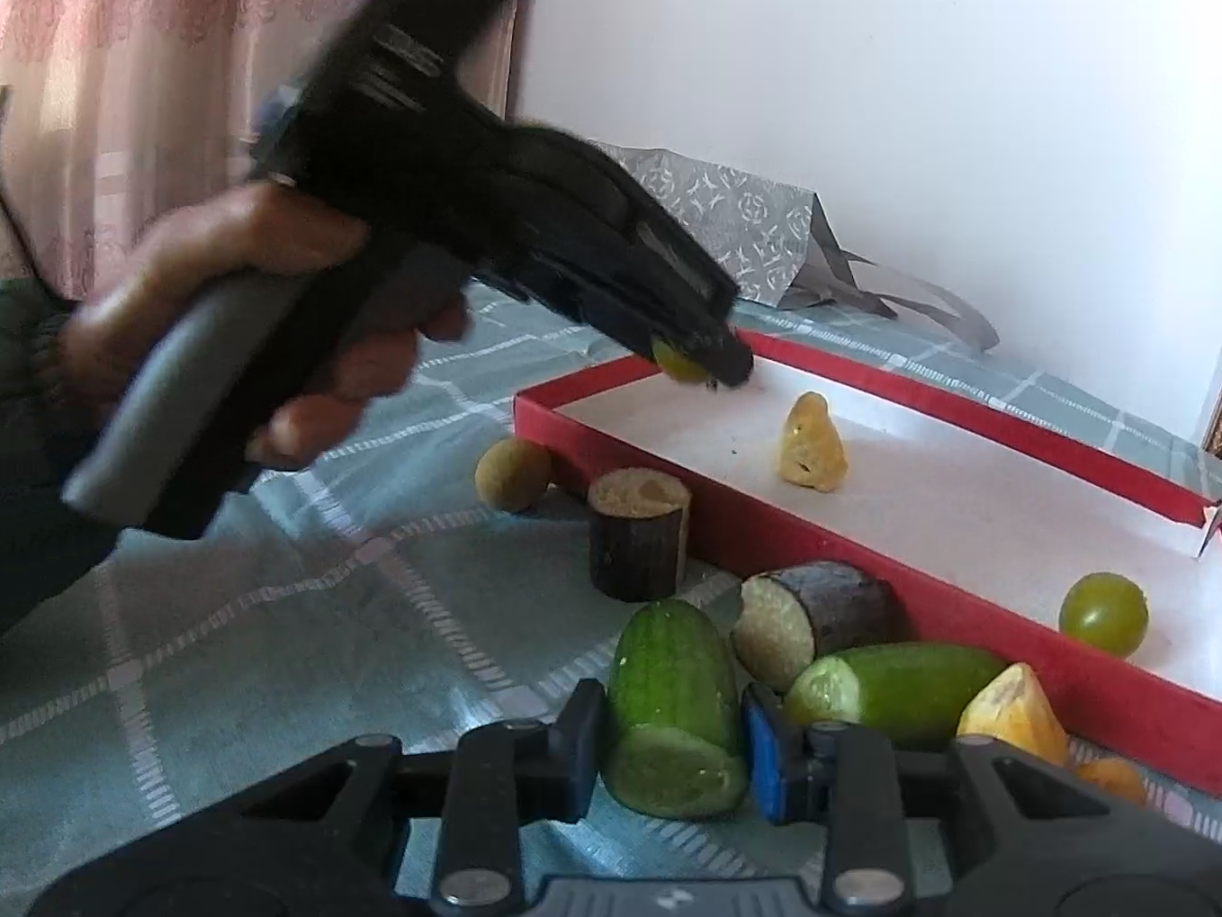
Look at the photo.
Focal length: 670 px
How far from the camera would you say the yellow chunk seen at (x=809, y=458) is (metres)? Round it.
0.29 m
Whats the length of the yellow chunk seen at (x=809, y=458)
In metres, please. Round it.
0.04 m
Tell me how far into the scene the red box sits, measured from the camera. In metres, please. Round it.
0.31 m
